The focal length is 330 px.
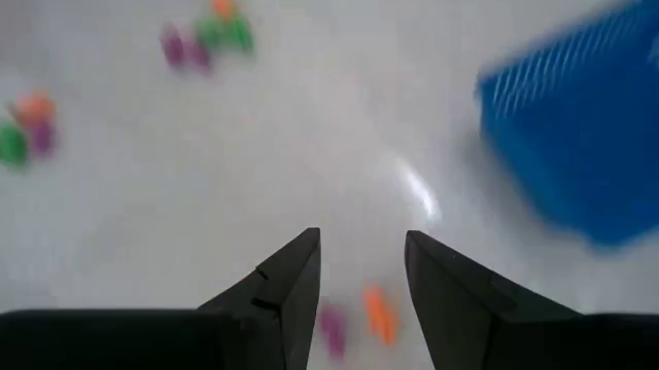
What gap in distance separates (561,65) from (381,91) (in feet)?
0.385

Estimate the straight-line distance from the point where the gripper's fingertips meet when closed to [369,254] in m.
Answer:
0.112

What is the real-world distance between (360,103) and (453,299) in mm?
195

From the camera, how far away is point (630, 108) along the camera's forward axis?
20.8 centimetres

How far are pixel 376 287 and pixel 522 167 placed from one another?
119 millimetres

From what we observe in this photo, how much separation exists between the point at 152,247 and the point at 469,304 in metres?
0.242

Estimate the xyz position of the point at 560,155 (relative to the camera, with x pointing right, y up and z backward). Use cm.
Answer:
(14.5, 1.9, -20.8)

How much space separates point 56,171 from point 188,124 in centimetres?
12.4

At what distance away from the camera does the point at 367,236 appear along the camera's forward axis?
0.723ft

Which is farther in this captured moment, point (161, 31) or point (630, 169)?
point (161, 31)

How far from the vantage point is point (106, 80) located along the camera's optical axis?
292 mm

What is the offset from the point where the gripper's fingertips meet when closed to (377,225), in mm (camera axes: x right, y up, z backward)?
(20, -8, -112)

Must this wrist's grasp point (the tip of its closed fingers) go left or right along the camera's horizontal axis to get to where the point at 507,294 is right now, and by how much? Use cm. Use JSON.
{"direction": "right", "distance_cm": 2.3}

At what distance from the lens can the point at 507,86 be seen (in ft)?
0.697

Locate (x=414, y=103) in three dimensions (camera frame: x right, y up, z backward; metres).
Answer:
(0.059, 0.059, -0.238)

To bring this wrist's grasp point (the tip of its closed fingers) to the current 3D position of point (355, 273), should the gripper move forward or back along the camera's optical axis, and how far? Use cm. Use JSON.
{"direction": "forward", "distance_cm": 10.7}

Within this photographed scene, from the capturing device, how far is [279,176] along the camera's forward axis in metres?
0.241

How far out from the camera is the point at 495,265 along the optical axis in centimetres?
20.4

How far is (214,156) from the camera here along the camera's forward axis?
0.255 m

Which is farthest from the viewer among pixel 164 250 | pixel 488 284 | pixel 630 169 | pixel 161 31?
pixel 161 31

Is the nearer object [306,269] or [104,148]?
[306,269]

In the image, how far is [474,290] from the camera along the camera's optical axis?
0.064 metres

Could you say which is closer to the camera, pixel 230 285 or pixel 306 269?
pixel 306 269

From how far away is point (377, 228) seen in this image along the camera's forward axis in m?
0.221

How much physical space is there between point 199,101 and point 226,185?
7.8 cm

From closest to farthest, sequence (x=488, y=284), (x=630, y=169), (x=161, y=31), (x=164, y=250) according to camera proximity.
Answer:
(x=488, y=284), (x=630, y=169), (x=164, y=250), (x=161, y=31)

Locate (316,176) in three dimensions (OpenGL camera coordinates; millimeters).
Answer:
(-11, 7, -237)
